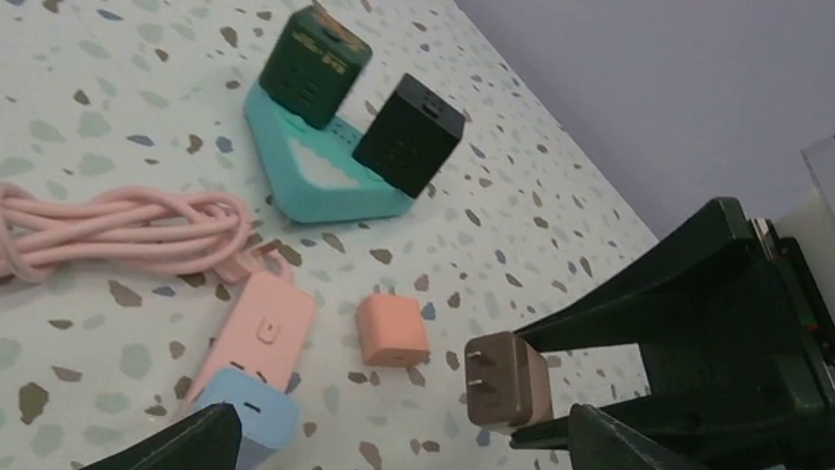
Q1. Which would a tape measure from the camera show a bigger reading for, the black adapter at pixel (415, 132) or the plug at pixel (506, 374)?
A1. the black adapter

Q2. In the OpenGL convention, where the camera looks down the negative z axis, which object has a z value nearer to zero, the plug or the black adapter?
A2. the plug

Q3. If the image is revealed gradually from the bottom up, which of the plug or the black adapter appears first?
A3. the plug

